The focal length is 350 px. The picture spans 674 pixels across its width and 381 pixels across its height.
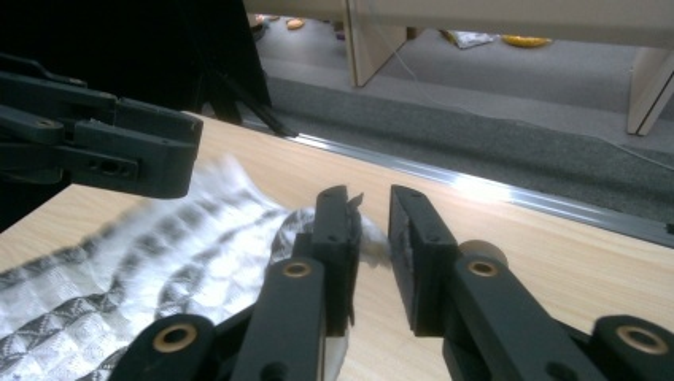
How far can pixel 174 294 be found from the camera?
0.344 metres

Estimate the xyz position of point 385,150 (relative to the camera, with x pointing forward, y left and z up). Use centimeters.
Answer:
(143.7, -20.4, 16.7)

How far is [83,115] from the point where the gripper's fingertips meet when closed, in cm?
15.0

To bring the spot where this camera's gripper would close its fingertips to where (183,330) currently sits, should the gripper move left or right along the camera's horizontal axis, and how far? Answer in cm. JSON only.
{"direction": "left", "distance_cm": 3.4}

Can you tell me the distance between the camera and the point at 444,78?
5.654 feet

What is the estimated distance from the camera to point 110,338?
322mm

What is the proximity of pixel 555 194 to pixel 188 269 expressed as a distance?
1.202 metres

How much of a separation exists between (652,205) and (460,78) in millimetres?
950

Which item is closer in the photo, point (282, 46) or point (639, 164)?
point (639, 164)

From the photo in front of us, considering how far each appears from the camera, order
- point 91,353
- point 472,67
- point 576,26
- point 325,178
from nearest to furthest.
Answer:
point 91,353
point 325,178
point 576,26
point 472,67

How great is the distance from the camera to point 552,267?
31.5 centimetres

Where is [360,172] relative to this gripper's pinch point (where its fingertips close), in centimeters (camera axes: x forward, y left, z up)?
(32.5, -2.1, 2.9)

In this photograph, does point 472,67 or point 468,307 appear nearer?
point 468,307

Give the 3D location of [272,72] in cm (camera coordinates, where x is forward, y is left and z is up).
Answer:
(200.3, 37.0, 68.6)

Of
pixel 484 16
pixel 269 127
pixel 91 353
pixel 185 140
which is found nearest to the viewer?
pixel 185 140

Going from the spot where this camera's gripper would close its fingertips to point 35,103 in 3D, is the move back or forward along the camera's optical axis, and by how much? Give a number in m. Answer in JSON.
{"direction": "forward", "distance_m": 0.045}

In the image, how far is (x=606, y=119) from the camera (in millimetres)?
1363

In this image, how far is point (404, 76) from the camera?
177.8 centimetres

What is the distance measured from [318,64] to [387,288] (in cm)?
186.6

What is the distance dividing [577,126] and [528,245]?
1322 mm

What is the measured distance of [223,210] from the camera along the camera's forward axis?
0.419 metres

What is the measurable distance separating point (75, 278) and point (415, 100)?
1508 millimetres

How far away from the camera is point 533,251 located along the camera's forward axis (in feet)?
1.077

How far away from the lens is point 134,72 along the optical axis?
116.1 cm

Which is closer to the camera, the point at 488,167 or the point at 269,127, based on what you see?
the point at 488,167

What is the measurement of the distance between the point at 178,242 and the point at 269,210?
107 millimetres

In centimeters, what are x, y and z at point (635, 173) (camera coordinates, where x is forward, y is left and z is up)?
(116.0, -101.1, 5.6)
